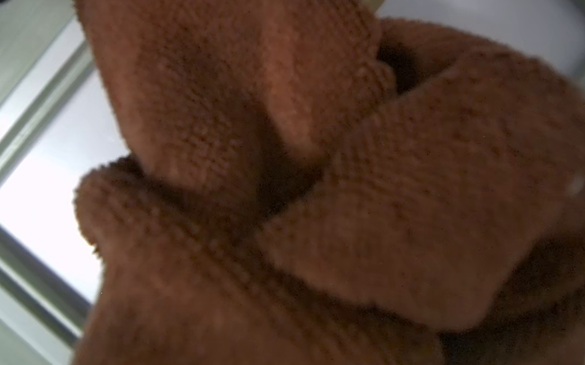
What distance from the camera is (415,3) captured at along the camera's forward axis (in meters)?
0.099

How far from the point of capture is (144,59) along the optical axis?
2.66 inches

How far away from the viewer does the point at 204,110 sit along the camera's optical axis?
69 millimetres

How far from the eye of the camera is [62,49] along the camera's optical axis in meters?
0.096

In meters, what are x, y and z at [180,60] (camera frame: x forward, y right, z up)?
(0.068, -0.021, 0.022)

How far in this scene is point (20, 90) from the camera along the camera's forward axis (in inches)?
3.85

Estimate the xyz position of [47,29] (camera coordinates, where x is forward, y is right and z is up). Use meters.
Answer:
(0.095, -0.067, 0.039)

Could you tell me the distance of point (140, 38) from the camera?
6.7 centimetres

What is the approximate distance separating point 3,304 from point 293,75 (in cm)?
10.5

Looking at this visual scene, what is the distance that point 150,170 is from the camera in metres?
0.070

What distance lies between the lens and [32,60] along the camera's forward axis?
9.6 centimetres

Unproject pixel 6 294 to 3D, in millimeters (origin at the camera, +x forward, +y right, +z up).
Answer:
(110, -80, -28)

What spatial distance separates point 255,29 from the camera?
6.8 centimetres
